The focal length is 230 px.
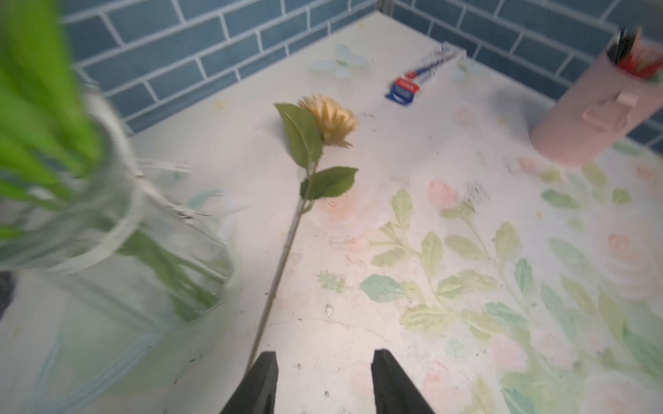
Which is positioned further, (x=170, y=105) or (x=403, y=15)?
(x=403, y=15)

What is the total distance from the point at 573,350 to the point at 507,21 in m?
0.538

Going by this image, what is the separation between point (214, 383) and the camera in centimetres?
22.5

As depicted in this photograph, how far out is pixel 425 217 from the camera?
31.3 centimetres

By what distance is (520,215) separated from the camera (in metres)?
0.318

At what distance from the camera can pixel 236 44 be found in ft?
1.386

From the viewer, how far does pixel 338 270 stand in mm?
278

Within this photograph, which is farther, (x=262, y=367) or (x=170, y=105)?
(x=170, y=105)

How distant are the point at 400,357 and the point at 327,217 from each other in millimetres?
169

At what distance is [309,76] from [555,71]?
466 mm

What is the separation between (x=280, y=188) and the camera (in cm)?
32.5

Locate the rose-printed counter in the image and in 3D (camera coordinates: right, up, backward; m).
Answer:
(395, 341), at (0.075, -0.119, -0.247)

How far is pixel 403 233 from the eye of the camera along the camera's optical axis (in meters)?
0.302

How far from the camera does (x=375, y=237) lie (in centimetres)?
29.8

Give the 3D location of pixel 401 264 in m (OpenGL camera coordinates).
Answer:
(0.095, -0.049, -0.284)

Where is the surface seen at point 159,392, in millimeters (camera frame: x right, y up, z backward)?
(-157, -152, -221)

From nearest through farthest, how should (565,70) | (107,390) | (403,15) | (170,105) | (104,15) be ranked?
(107,390) < (104,15) < (170,105) < (565,70) < (403,15)

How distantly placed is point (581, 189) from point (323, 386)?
44.0 centimetres
